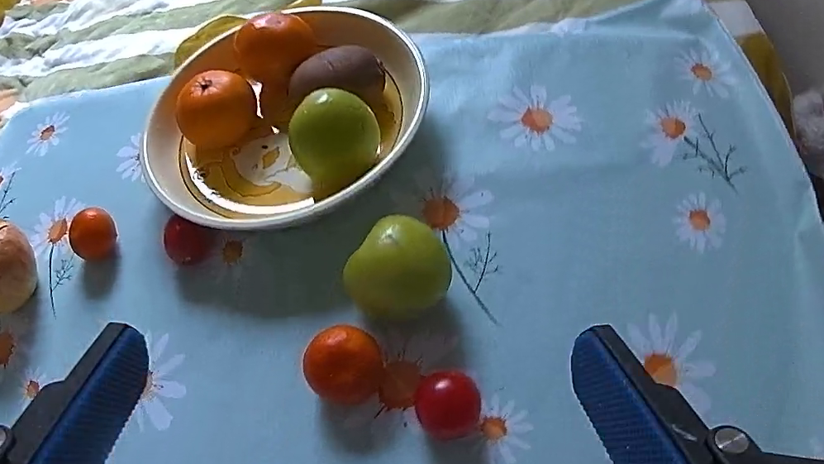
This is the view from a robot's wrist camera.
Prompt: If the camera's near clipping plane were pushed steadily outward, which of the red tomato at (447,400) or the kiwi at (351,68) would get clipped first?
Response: the red tomato

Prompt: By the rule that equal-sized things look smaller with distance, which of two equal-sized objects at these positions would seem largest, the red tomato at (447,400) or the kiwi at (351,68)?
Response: the red tomato

